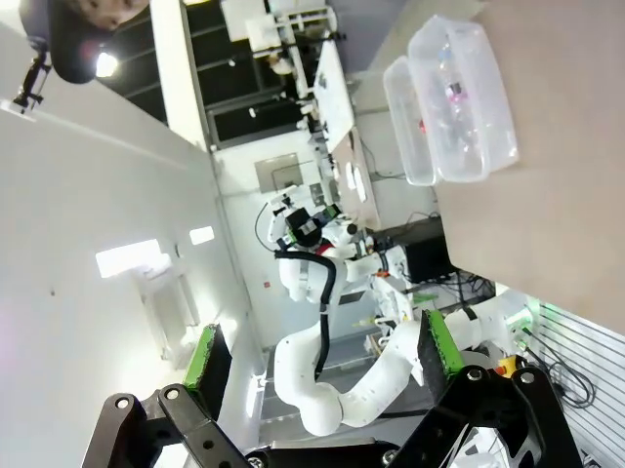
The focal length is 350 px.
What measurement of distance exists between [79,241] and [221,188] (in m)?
3.33

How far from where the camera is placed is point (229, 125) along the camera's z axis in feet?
16.70

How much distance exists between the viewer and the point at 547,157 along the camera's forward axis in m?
0.51

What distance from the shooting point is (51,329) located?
163.5cm

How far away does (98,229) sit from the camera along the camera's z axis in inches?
91.59

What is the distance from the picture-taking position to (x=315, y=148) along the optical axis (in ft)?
16.66

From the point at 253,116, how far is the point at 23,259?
162.26 inches

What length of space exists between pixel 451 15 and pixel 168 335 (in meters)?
3.13

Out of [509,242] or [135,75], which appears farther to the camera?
[135,75]

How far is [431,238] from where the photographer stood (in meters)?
2.02

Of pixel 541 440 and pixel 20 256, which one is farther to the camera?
pixel 20 256

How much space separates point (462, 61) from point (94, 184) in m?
2.70

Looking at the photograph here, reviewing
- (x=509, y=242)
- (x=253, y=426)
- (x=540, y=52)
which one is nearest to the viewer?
(x=540, y=52)

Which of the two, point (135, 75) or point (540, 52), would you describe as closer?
point (540, 52)

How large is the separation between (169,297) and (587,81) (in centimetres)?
339.3

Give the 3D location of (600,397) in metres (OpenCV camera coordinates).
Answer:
(0.684, 0.374, 0.578)

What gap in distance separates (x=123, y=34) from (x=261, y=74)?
2.35 metres

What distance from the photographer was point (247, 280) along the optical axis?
554.7cm

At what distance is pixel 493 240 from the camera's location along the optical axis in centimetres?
77.2

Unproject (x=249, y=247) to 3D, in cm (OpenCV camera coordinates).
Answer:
(-99.2, 10.0, 547.9)

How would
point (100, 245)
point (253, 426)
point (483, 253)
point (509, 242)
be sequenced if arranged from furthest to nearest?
point (253, 426), point (100, 245), point (483, 253), point (509, 242)

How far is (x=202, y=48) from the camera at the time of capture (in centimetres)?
477.9

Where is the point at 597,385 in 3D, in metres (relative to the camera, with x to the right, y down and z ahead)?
(0.675, 0.344, 0.591)
